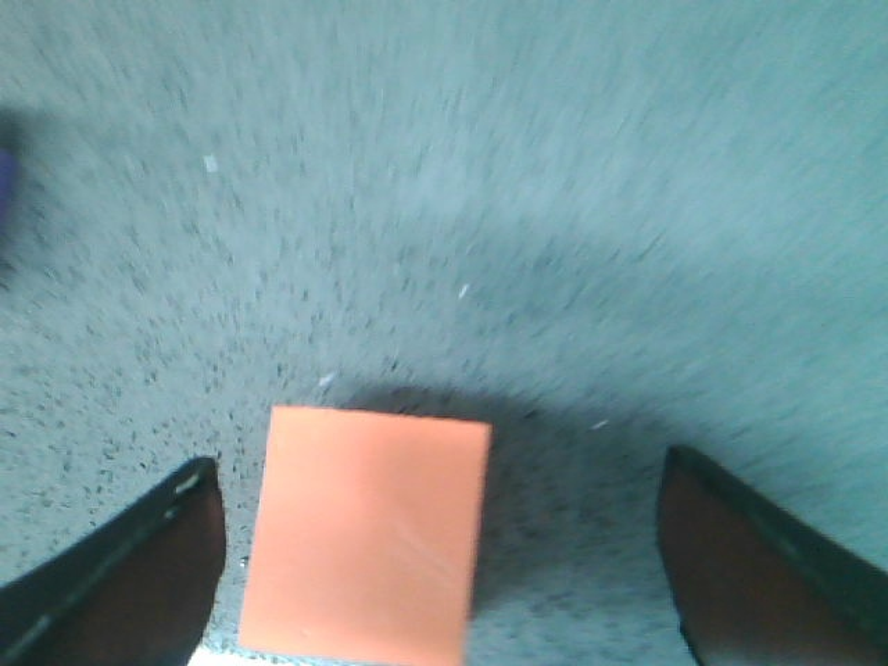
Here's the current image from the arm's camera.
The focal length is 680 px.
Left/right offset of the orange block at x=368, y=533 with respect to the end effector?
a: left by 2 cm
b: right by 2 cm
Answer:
a
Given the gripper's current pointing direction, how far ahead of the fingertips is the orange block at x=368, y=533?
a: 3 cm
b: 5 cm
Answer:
b
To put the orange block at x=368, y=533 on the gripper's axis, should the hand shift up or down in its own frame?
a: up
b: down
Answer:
b
